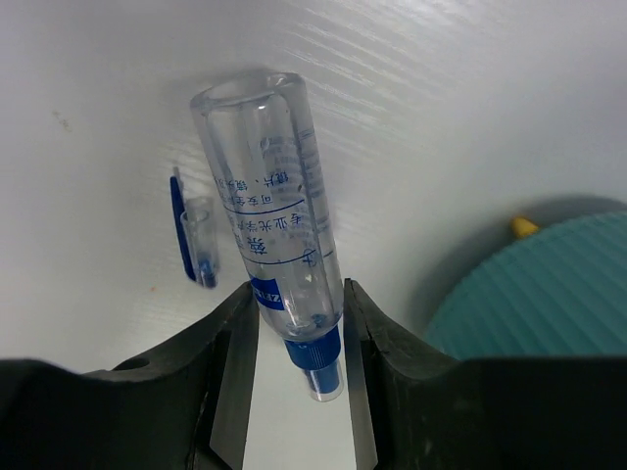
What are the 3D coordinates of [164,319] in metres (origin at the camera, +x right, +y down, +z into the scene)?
(-0.071, 0.039, 0.182)

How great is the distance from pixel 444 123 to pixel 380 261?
0.067 metres

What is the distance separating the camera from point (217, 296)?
179 mm

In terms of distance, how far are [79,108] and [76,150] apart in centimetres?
1.5

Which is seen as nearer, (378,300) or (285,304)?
(285,304)

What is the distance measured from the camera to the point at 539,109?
0.148 meters

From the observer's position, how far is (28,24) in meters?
0.111

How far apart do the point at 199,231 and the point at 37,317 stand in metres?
0.088

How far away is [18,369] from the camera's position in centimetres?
3.4

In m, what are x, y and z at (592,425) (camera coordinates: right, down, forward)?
(0.022, 0.015, 0.030)

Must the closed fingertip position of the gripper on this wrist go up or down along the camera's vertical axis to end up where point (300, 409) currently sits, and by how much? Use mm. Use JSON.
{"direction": "down", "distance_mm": 87}

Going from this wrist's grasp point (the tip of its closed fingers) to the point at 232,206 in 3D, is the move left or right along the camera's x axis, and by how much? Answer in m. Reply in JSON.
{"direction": "left", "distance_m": 0.018}

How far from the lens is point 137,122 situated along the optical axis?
131mm

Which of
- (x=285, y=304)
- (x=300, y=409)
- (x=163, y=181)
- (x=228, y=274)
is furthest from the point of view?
(x=300, y=409)

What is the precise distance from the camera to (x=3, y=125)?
12.5 cm

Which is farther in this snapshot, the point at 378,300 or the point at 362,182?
the point at 378,300

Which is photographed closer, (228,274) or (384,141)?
(384,141)

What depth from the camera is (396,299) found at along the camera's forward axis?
195 mm

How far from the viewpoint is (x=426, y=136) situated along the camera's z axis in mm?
148

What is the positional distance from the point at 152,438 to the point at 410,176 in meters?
0.130

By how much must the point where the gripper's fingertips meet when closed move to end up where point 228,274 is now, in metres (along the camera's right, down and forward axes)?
(-0.033, -0.003, 0.023)

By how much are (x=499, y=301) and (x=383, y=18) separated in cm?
10.9

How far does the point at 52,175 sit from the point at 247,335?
0.092m

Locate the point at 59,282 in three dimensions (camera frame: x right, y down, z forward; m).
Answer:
(-0.109, 0.019, 0.162)

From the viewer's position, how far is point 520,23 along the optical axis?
129 mm

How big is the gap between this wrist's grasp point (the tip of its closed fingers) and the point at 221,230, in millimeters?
41

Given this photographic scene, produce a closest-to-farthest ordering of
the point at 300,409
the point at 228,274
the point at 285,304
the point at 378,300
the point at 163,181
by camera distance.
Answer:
the point at 285,304 < the point at 163,181 < the point at 228,274 < the point at 378,300 < the point at 300,409
